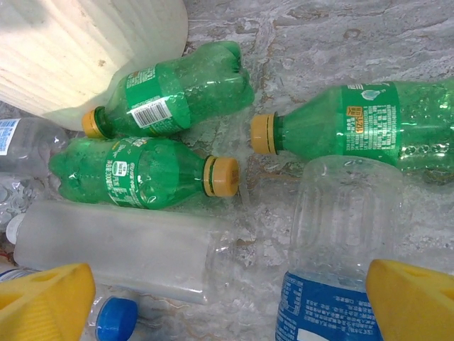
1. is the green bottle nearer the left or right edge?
right
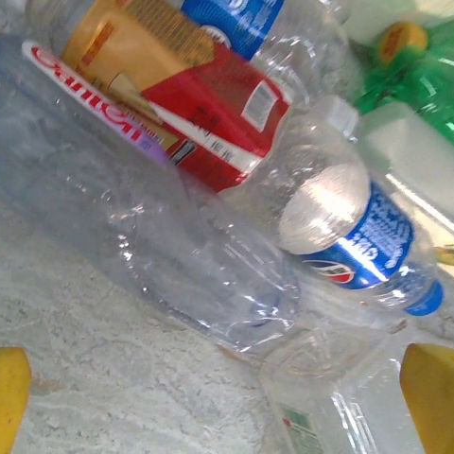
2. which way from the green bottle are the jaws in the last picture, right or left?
left
